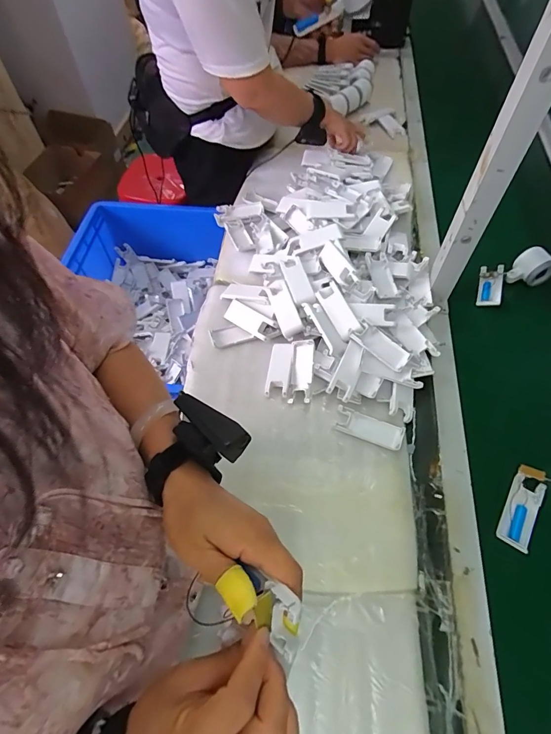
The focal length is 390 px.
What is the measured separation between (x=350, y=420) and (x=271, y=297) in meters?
0.252

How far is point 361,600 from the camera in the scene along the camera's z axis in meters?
0.484

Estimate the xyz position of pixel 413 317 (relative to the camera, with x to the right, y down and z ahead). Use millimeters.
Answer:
(235, -85, 664)

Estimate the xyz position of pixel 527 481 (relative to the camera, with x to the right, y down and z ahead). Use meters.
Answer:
(0.359, 0.163, 0.552)

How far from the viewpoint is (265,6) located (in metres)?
0.762

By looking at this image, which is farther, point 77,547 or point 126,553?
point 126,553

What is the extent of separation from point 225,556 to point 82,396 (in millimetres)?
152

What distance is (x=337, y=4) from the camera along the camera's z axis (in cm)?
81.9

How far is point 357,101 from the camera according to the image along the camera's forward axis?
1.044m

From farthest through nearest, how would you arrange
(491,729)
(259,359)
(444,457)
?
(259,359)
(444,457)
(491,729)

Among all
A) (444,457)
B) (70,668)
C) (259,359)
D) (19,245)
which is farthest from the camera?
(259,359)

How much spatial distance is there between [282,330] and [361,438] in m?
0.221

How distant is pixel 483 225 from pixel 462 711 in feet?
2.062

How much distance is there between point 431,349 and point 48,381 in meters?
0.558

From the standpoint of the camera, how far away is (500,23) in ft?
4.480

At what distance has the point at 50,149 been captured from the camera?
1.845 metres

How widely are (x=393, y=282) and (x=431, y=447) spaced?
0.300 m

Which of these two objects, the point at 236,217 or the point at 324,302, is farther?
the point at 236,217

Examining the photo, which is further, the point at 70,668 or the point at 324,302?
the point at 324,302

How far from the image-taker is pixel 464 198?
587mm

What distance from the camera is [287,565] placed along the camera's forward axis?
0.896 ft

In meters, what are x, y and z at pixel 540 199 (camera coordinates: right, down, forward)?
(0.580, -0.367, 0.850)

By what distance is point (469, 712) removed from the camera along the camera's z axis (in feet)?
1.416
